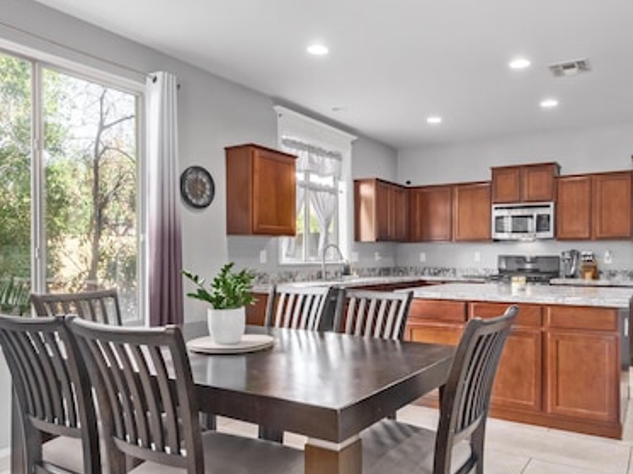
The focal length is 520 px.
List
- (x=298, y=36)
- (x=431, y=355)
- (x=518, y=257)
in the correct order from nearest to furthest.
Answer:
1. (x=431, y=355)
2. (x=298, y=36)
3. (x=518, y=257)

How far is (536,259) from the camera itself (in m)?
6.35

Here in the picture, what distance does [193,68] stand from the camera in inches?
174

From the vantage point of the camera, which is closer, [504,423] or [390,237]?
[504,423]

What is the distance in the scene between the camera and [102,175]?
388 cm

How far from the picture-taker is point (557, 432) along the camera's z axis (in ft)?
10.5

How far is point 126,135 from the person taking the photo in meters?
4.04

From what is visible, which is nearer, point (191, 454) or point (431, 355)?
point (191, 454)

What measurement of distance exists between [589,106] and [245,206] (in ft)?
12.1

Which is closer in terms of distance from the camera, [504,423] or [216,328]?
[216,328]

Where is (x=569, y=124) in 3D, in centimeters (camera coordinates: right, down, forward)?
(305, -135, 602)

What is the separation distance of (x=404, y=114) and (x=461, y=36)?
2.12m

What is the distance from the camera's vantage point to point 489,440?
3108mm

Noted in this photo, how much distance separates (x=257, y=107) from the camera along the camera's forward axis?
5045mm

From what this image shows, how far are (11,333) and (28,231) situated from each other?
5.72ft

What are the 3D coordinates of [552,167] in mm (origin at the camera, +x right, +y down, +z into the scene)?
(2853, -842, 6036)

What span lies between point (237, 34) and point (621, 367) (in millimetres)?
3432

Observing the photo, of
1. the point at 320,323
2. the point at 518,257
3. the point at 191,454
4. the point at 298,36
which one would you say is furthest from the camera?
the point at 518,257

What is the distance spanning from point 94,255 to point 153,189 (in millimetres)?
611

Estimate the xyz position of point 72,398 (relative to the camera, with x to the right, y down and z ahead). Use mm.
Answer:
(-807, 544, 1821)

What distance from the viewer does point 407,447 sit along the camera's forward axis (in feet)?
6.04

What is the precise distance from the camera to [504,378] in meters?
3.47

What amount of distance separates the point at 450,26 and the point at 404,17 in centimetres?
34
